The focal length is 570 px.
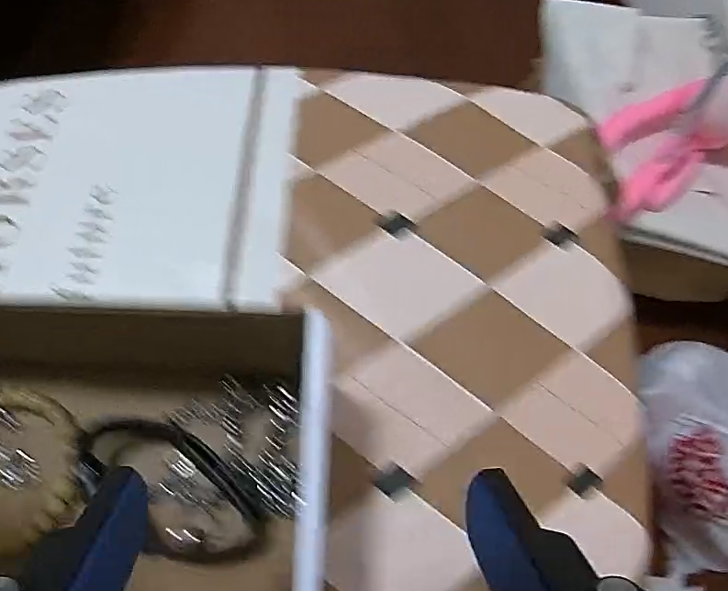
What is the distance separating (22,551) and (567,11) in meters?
0.89

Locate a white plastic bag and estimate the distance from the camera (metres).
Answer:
[712,450], 0.502 metres

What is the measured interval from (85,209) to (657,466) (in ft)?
1.98

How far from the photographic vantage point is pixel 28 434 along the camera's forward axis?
0.691 ft

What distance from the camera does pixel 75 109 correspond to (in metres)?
0.29

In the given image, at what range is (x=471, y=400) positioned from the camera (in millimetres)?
235

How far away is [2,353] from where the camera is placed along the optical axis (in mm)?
208

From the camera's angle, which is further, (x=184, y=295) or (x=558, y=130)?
(x=558, y=130)

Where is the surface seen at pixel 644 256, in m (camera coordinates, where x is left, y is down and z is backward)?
(-0.341, -0.051, -0.626)

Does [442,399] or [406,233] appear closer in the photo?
[442,399]

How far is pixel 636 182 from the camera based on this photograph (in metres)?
0.59

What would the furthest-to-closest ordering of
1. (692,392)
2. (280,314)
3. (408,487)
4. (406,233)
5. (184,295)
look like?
(692,392) > (406,233) > (184,295) > (408,487) > (280,314)

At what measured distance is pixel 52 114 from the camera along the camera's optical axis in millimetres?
293

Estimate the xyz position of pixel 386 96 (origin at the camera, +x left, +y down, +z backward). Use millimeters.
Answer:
(-15, -112, -308)

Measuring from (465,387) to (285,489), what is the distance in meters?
0.09

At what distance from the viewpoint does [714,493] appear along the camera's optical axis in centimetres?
47.7

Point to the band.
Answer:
(127,430)

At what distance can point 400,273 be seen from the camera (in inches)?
10.20

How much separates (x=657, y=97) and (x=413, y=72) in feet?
1.47
